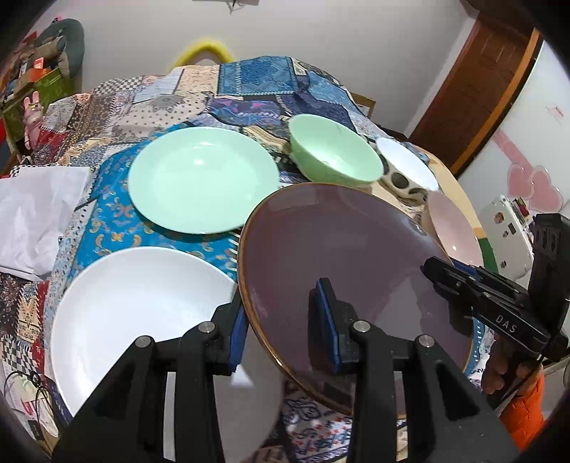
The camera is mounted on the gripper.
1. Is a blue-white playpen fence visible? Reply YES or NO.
NO.
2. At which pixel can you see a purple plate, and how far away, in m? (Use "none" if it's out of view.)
342,263, 0.148m
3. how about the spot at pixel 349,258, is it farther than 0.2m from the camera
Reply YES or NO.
NO.
